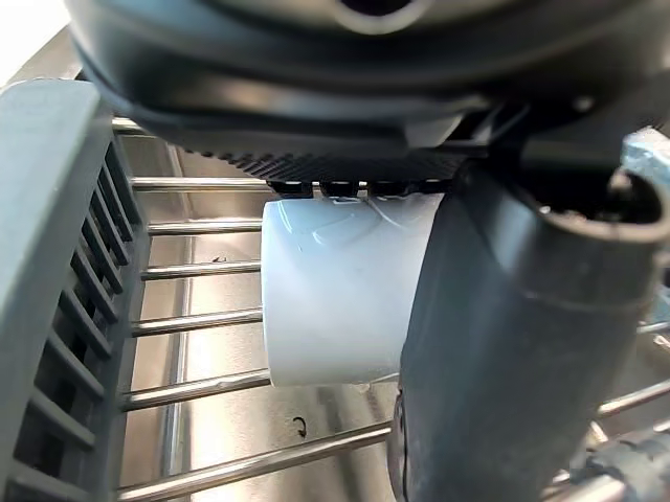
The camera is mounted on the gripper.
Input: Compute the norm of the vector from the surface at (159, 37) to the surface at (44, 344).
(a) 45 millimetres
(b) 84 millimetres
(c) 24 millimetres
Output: b
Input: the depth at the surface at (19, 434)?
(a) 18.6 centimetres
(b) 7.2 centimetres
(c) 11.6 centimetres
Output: b
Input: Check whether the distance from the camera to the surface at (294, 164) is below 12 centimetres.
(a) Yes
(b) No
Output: a
